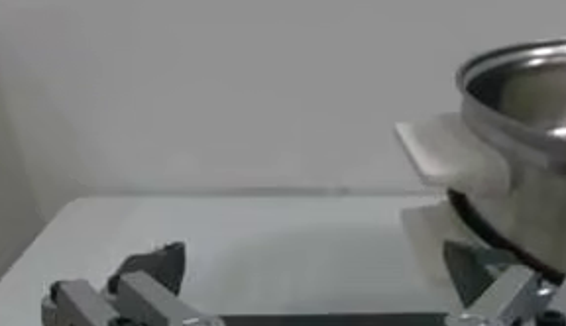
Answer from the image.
Q1. Where along the depth axis is the spot at (386, 203), counting from the camera?
A1. Around 72.6 cm.

Q2. Where along the depth axis is the spot at (358, 8), counting from the camera?
A2. Around 67.8 cm.

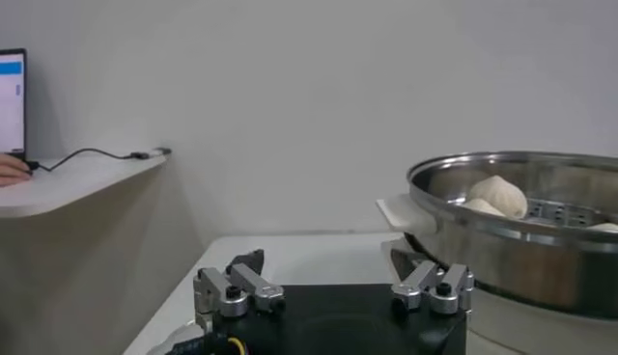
Q3. Where along the depth axis is the spot at (487, 221), counting from the camera?
A3. Around 26.3 cm.

Q4. Where along the depth axis is the spot at (20, 226), counting from the camera?
A4. Around 80.5 cm.

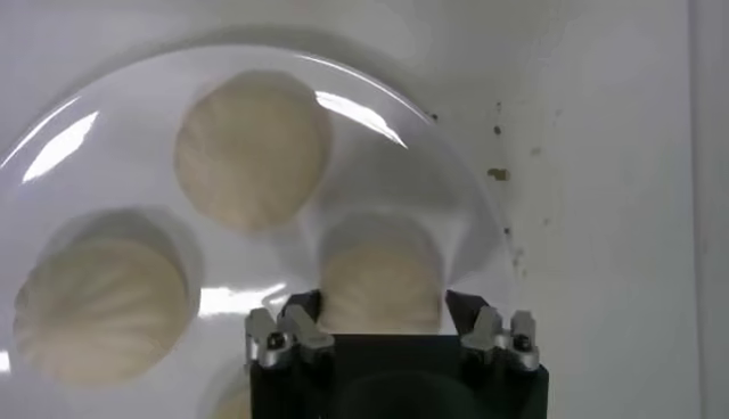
Q5. Where along the depth axis is the spot at (616, 204), counting from the camera?
A5. Around 25.9 cm.

Q6. Where along the depth axis is the spot at (252, 133), counting from the camera?
A6. Around 21.3 cm.

